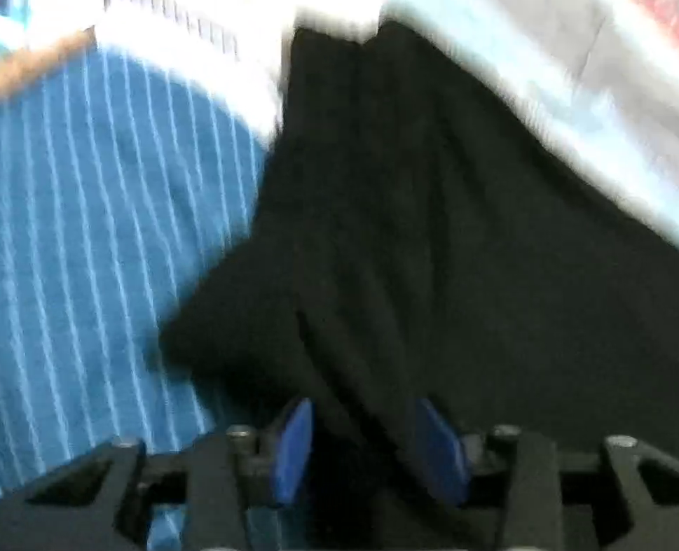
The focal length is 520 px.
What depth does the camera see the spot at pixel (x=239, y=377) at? 223 millimeters
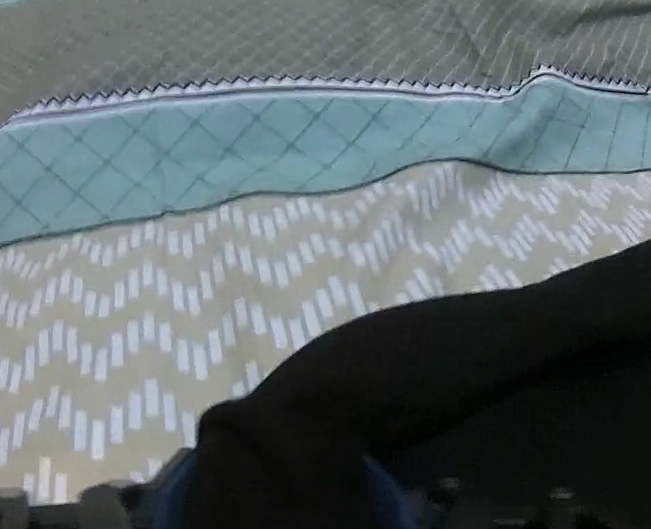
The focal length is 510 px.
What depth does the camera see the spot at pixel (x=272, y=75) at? 313 millimeters
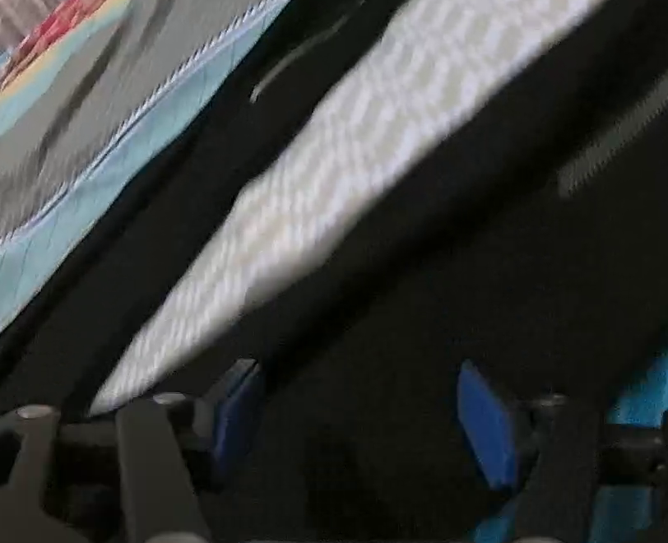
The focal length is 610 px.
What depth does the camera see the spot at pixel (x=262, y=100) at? 432 millimeters
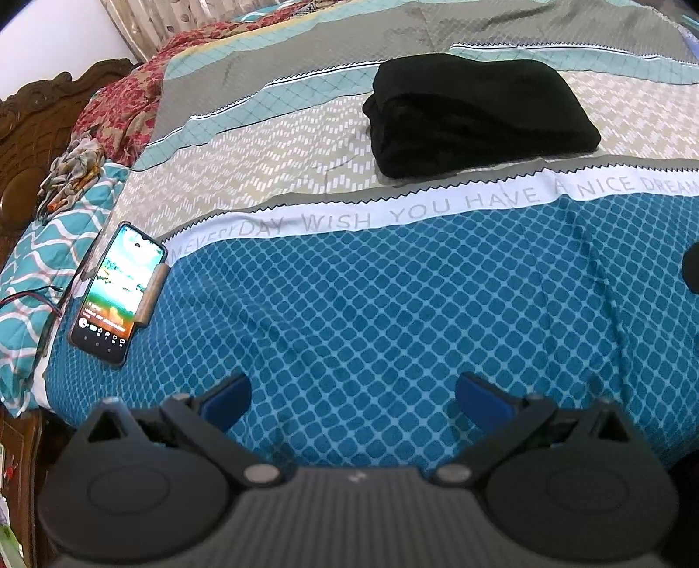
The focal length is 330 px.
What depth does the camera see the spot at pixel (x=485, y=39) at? 407 millimeters
